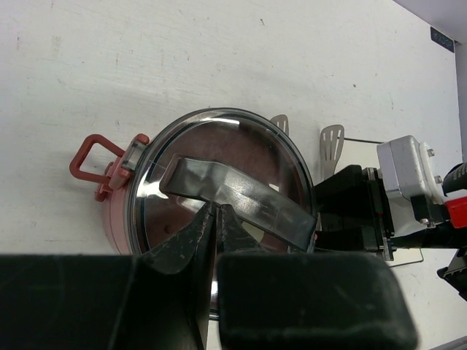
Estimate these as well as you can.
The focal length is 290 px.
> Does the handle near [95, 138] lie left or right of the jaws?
left
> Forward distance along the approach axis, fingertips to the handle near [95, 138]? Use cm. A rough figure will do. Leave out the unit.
11
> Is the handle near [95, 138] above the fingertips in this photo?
yes
